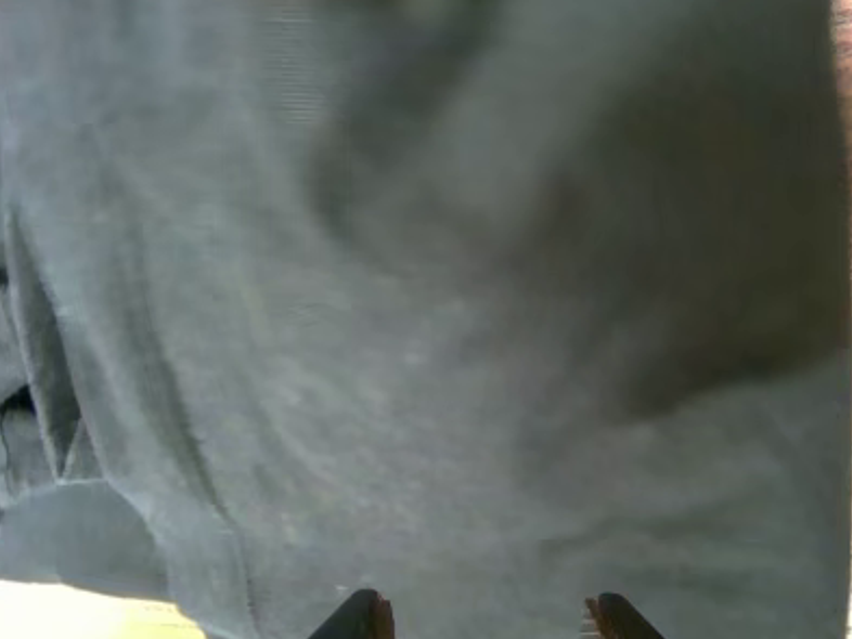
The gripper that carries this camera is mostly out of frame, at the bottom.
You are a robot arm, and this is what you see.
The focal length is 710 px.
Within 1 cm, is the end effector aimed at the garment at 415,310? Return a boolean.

false

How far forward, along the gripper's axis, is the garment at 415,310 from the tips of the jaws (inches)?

2.9 in

